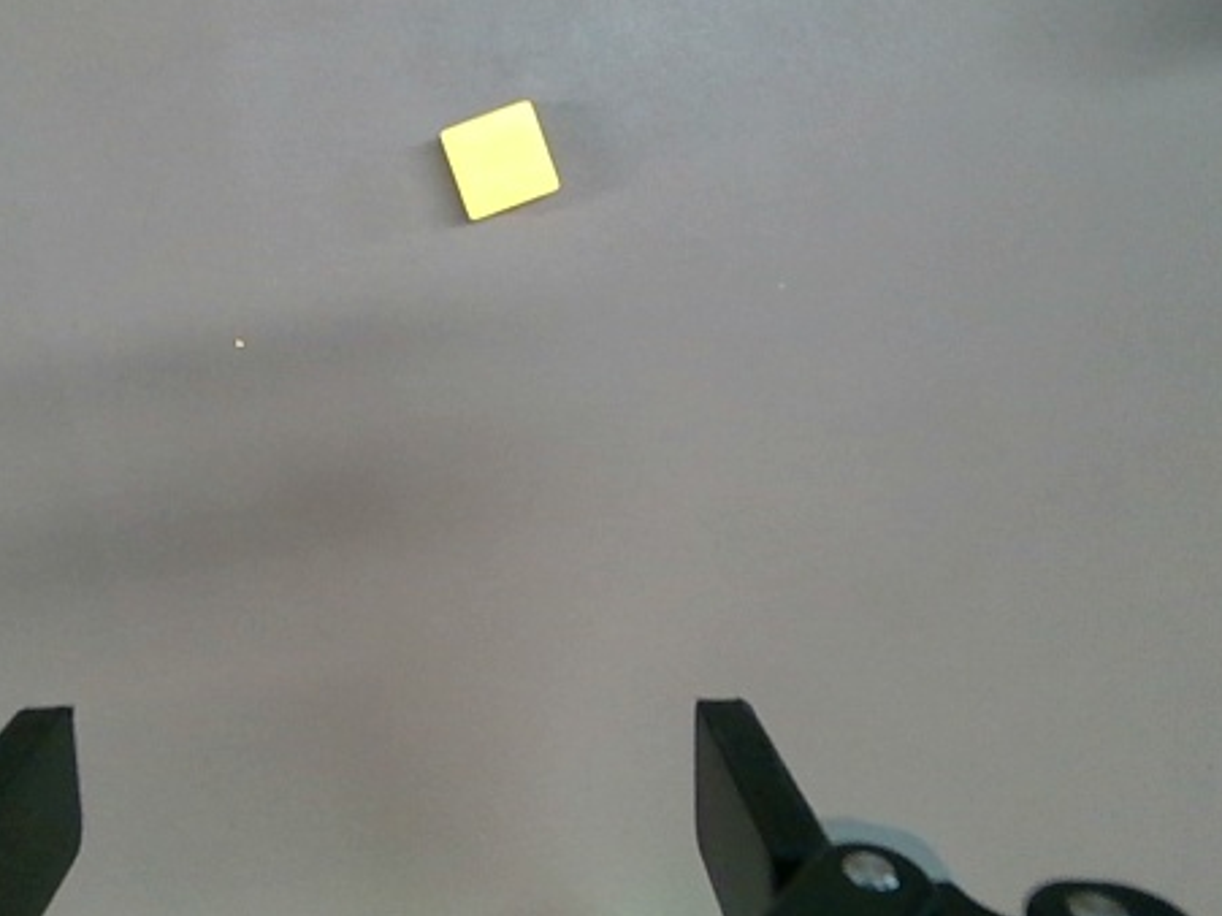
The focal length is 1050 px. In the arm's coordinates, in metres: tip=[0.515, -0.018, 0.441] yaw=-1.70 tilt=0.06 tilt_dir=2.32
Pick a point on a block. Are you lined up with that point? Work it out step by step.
Block: pixel (502, 158)
Where the gripper would land: (458, 321)
Offset right in the image ≈ 0.026 m
Offset up in the image ≈ 0.090 m
Image right, in the arm's axes = (cos(yaw), sin(yaw)) = (cos(-1.70), sin(-1.70)) = (-0.129, -0.992)
Image up, in the arm's axes = (-sin(yaw), cos(yaw)) = (0.992, -0.129)
Move = offset right × image right + offset up × image up = 0.026 × (-0.129, -0.992) + 0.090 × (0.992, -0.129) = (0.086, -0.037) m
Target = tip + move = (0.515, -0.018) + (0.086, -0.037) = (0.601, -0.055) m
Length of the move = √(0.086² + (-0.037)²) = 0.094 m
Lined up (within 0.02 m)? 0.094 ≥ 0.02, so no
